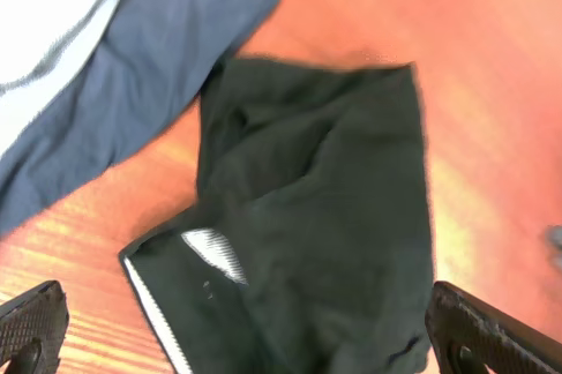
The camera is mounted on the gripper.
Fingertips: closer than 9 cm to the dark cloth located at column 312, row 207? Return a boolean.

false

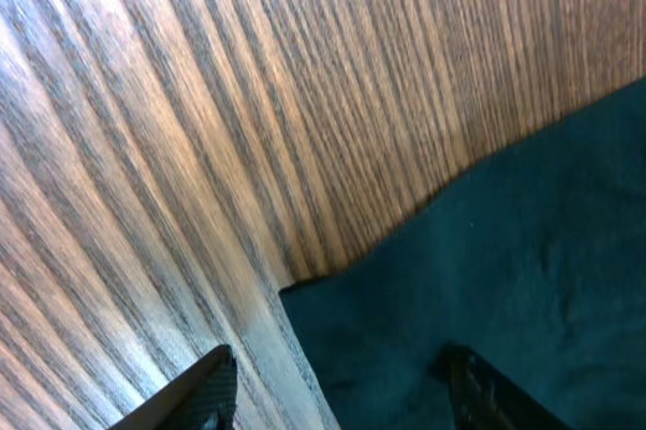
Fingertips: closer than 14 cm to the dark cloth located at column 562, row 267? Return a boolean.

true

